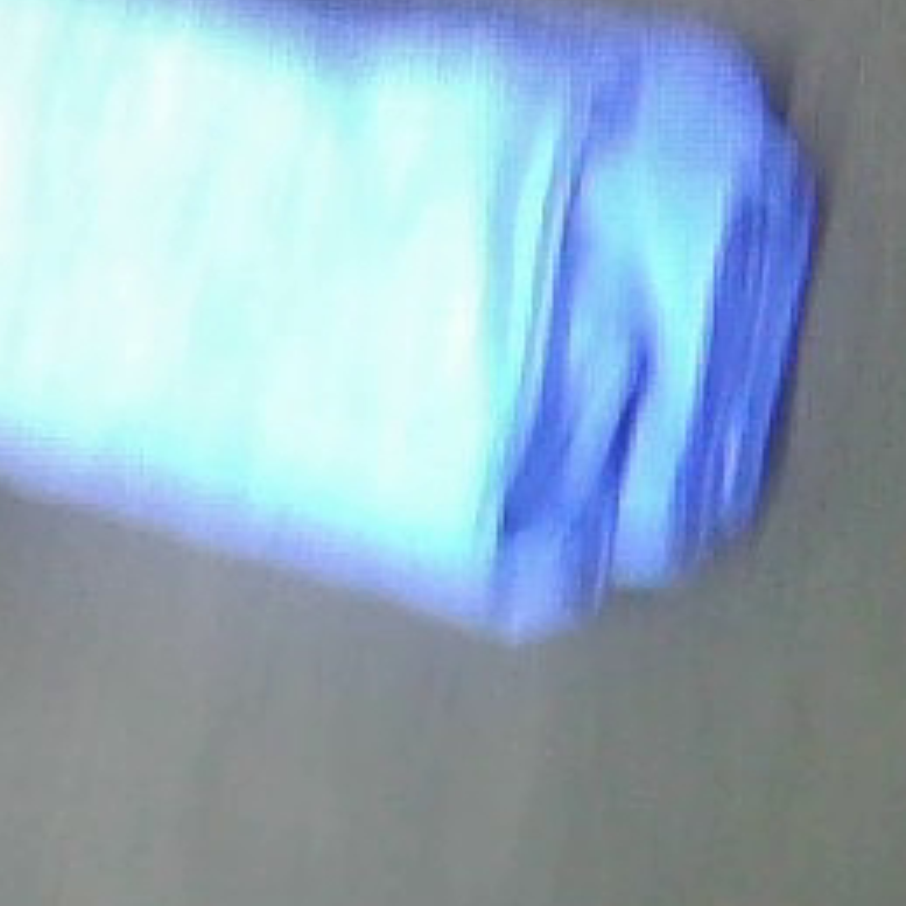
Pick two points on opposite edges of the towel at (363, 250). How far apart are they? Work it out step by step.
True size ~ 12.3 cm
Edge pixels: (313, 570), (403, 3)
Size in pixels = sqrt((403 - 313)**2 + (570 - 3)**2) = 574 px
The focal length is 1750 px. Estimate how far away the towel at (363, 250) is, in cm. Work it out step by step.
Distance from the camera = focal length * true size / size in pixels = 1750 * 12.3 / 574 = 37.5 cm
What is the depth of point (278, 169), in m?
0.351
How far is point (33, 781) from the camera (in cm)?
42.1
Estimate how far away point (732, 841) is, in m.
0.361
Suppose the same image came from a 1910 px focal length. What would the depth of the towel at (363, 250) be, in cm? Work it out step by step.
Distance from the camera = focal length * true size / size in pixels = 1910 * 12.3 / 574 = 40.9 cm
